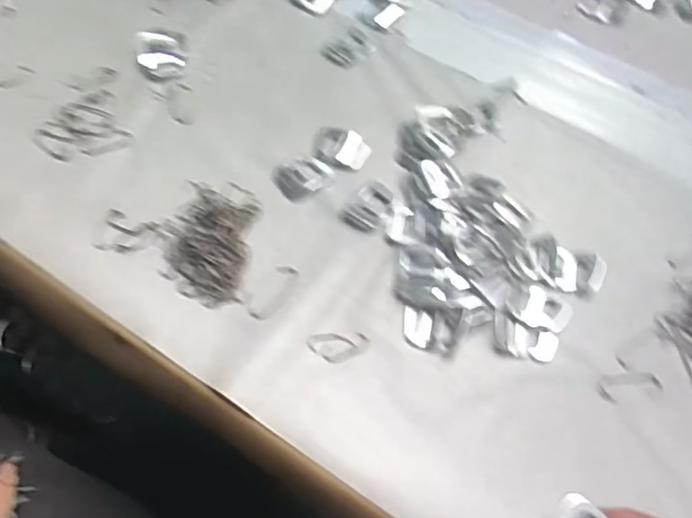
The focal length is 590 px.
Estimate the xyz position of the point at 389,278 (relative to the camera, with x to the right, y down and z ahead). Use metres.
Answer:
(0.033, 0.015, 0.458)

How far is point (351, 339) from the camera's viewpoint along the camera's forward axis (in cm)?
43.7

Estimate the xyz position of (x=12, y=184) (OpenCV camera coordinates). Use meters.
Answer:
(-0.278, -0.062, 0.495)

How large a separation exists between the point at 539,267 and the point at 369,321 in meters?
0.139

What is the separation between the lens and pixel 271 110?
1.766ft

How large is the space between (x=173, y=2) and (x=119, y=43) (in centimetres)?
7.6

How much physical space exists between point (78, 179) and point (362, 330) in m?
0.272

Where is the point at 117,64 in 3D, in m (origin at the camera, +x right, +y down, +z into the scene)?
(-0.215, -0.183, 0.561)

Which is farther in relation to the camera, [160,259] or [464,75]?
[464,75]

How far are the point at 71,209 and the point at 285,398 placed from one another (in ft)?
0.781

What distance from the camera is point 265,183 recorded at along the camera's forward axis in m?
0.500

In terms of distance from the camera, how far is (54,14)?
59.3 centimetres

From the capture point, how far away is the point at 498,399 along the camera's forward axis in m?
0.421

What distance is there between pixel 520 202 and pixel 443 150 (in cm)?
7.8

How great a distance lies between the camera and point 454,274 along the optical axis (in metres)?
0.458

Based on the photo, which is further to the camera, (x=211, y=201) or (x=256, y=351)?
(x=211, y=201)

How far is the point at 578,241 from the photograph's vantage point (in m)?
0.482

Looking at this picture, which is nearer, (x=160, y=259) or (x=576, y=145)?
(x=160, y=259)

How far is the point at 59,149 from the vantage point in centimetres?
51.4

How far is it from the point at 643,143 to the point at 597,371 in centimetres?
22.9

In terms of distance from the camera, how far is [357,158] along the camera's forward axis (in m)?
0.513

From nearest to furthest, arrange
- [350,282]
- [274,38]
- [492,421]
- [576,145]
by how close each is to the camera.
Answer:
1. [492,421]
2. [350,282]
3. [576,145]
4. [274,38]

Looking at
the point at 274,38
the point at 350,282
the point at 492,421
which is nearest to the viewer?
the point at 492,421
